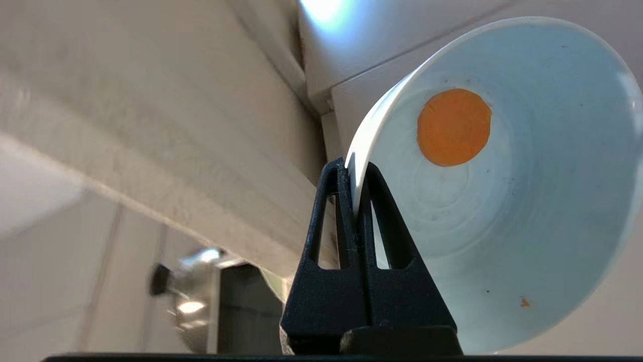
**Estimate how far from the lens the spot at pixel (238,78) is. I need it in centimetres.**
Depth: 33.8 cm.

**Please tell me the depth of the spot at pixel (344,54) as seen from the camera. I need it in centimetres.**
I'd say 50.4 cm.

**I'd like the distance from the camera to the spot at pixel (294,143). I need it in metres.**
0.412 m from the camera.

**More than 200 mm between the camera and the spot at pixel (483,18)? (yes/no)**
yes

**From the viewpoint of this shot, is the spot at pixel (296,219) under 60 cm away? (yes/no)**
yes

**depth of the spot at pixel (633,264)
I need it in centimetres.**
About 22.5 cm.

